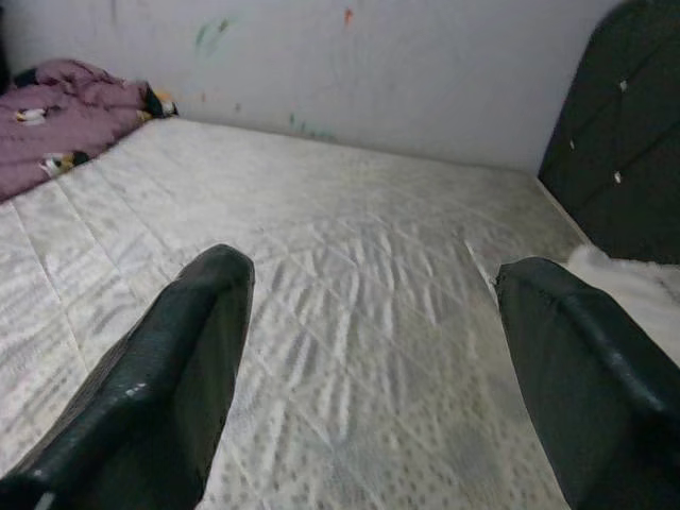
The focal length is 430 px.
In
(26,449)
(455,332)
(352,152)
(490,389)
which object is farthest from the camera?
(352,152)

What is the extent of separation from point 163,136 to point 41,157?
1.198 feet

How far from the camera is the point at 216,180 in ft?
3.608

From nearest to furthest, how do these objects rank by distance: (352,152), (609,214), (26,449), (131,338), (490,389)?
(131,338) < (26,449) < (490,389) < (609,214) < (352,152)

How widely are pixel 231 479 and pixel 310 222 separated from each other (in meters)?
0.599

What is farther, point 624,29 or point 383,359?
point 624,29

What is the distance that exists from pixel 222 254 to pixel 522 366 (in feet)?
0.225

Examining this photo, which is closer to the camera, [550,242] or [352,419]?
[352,419]

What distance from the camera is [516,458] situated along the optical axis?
1.756ft

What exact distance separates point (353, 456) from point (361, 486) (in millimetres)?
36

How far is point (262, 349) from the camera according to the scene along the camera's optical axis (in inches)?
24.80

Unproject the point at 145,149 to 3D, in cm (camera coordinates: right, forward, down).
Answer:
(-55.1, 122.2, -28.4)

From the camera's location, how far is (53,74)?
55.12 inches

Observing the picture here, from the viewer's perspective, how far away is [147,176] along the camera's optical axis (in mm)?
1070

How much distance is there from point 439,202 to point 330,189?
11.51 inches

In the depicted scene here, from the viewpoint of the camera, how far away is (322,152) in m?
1.382

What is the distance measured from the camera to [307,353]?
634mm

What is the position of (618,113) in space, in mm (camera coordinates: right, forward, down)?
(670, 1040, -329)

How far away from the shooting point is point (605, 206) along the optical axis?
103.2cm

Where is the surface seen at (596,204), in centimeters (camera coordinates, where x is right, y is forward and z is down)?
(63.4, 106.8, -11.2)

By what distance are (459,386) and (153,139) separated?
3.654 feet

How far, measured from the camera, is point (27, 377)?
539 millimetres

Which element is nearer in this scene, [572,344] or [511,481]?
[572,344]
